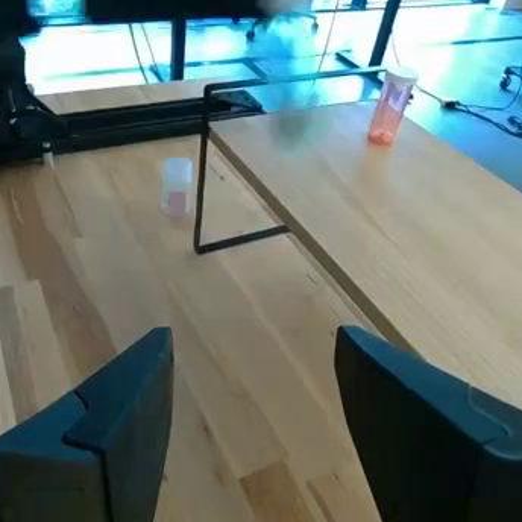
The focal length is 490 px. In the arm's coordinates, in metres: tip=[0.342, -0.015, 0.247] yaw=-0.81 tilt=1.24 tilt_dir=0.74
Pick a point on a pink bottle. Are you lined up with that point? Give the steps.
Pink bottle: pixel (399, 76)
Where the gripper would land, going straight down: below the image
Offset right in the image: about 0.134 m
Offset up in the image: about 0.318 m
Image right, in the arm's axes = (cos(yaw), sin(yaw)) = (cos(-0.81), sin(-0.81)) = (0.689, -0.724)
Image up, in the arm's axes = (-sin(yaw), cos(yaw)) = (0.724, 0.689)
Move = offset right * image right + offset up * image up = 0.134 * (0.689, -0.724) + 0.318 * (0.724, 0.689) = (0.323, 0.122) m
New position = tip + move = (0.342, -0.015) + (0.323, 0.122) = (0.665, 0.107) m
Distance to move = sqrt(0.323^2 + 0.122^2) = 0.345 m
Lined up (within 0.02 m)? 0.345 >= 0.02, so no
